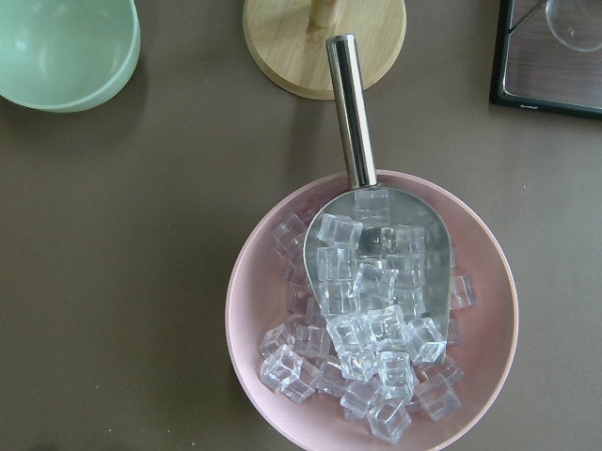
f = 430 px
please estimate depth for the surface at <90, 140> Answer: 39.7 cm
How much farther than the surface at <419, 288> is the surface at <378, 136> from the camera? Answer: 9.8 cm
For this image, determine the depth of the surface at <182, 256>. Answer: 39.1 cm
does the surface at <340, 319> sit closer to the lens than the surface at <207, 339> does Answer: Yep
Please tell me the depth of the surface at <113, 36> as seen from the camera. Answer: 38.8 cm
